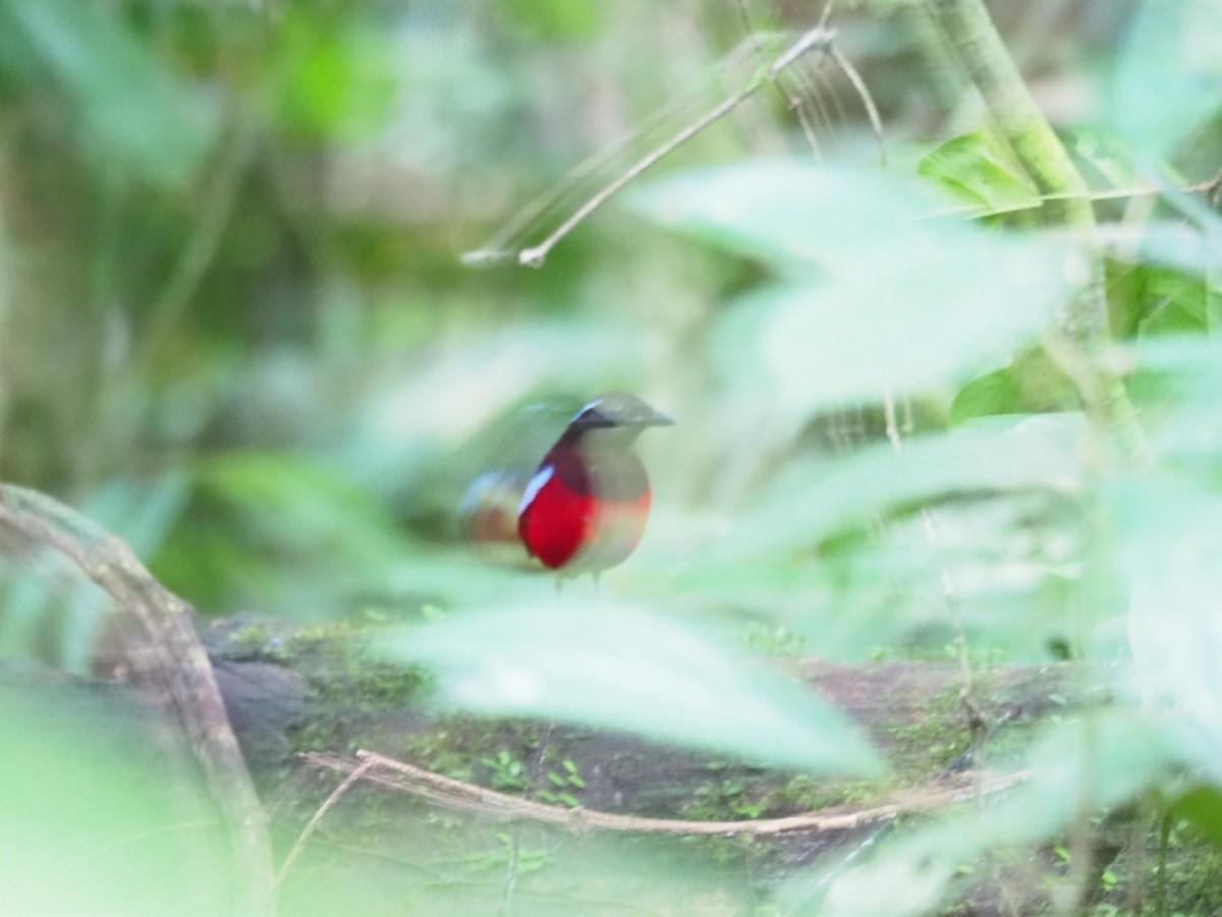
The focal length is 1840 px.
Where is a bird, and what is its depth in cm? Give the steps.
Pixel: (575, 491)
Edge pixels: (476, 540), (661, 414)
Size in the image = √((661 - 476)² + (540 - 414)²) = 224 px
Real size ≈ 15.1 cm
Depth = focal length × real size / size in the image = 1840 × 15.1 / 224 = 124.0 cm
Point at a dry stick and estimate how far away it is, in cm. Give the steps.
Pixel: (646, 824)
Edge pixels: (303, 756), (1021, 780)
Size in the image = √((1021 - 303)² + (780 - 756)²) = 718 px
Real size ≈ 39.2 cm
Depth = focal length × real size / size in the image = 1840 × 39.2 / 718 = 100.5 cm
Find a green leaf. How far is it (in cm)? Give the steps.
Pixel: (630, 681)
Edge pixels: (381, 641), (876, 754)
Size in the image = √((876 - 381)² + (754 - 641)²) = 508 px
Real size ≈ 20.6 cm
Depth = focal length × real size / size in the image = 1840 × 20.6 / 508 = 74.6 cm
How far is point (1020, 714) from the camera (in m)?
1.07
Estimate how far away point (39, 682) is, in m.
1.17
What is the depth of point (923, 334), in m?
0.68
